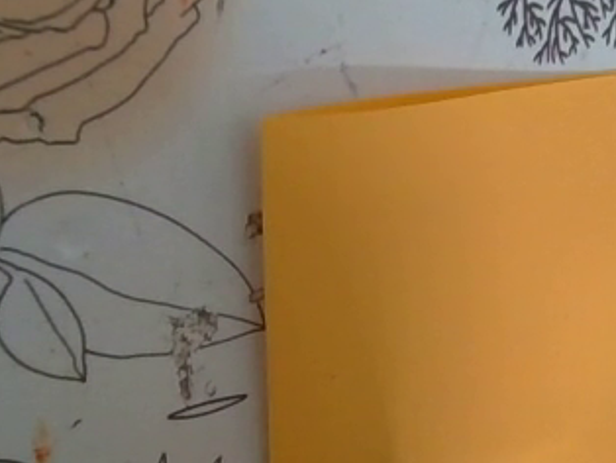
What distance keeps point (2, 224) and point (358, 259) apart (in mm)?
33

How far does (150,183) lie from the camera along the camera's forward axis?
0.067m

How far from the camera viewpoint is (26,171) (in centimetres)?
6.2

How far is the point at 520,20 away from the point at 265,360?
0.044 meters

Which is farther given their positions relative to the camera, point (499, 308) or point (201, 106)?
point (499, 308)

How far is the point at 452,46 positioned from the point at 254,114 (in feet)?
0.073

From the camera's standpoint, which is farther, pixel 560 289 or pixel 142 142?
pixel 560 289

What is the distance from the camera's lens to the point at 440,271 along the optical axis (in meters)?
0.084

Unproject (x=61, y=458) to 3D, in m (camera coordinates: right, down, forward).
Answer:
(-0.022, 0.020, 0.070)

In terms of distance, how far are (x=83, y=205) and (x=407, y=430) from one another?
46 millimetres

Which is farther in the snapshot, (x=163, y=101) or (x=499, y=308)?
(x=499, y=308)

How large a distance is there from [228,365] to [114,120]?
0.086 ft

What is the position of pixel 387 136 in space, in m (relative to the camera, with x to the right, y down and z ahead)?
(0.008, -0.009, 0.076)

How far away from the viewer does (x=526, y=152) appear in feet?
0.279

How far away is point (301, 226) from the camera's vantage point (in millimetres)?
74

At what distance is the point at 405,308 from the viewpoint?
0.273 ft

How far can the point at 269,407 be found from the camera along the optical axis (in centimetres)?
7.9

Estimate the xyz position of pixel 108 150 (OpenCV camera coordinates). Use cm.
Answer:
(-1.6, -0.7, 6.5)

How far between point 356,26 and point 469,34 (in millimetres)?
14

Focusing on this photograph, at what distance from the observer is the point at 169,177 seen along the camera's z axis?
68 millimetres

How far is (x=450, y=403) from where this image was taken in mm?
91
